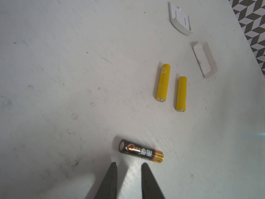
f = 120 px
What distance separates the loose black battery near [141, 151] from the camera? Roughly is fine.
103mm
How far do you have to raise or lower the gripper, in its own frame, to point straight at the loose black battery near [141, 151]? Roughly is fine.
5mm up
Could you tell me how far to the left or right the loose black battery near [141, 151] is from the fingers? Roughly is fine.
13mm right
